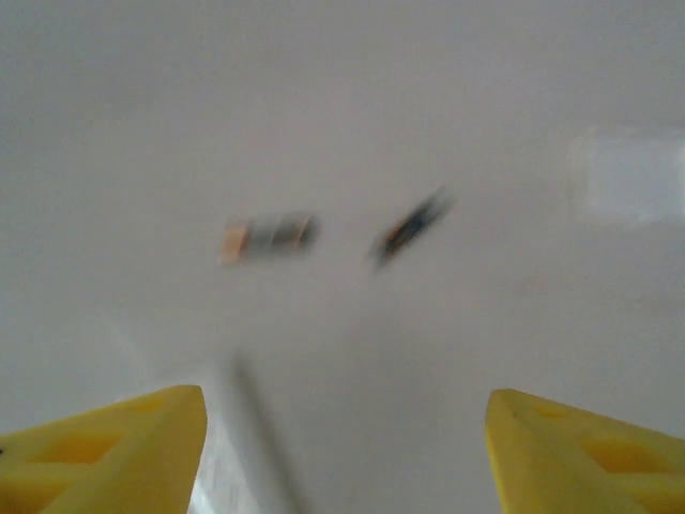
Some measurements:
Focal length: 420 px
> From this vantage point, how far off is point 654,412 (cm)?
Somewhere near 17.8 cm.
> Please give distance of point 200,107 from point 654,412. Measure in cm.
Just about 25.5 cm.
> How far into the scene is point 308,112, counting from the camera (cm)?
Somewhere near 21.1 cm.
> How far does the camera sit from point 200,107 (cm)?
Roughly 21.6 cm from the viewpoint.
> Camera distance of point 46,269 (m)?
It's roughly 0.209 m from the lens.
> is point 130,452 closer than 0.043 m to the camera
no
